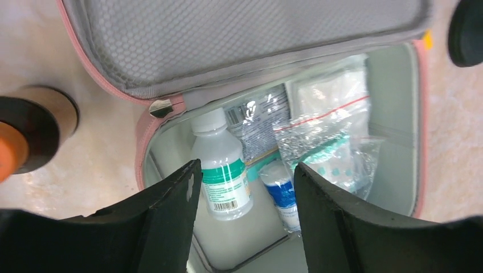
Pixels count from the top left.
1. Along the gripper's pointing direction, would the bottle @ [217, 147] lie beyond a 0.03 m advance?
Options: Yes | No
Yes
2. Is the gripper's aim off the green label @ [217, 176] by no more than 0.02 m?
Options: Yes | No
No
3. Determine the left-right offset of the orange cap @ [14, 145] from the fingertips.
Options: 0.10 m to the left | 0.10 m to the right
0.10 m to the left
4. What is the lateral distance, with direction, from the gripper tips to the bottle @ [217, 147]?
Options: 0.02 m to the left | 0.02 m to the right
0.02 m to the left
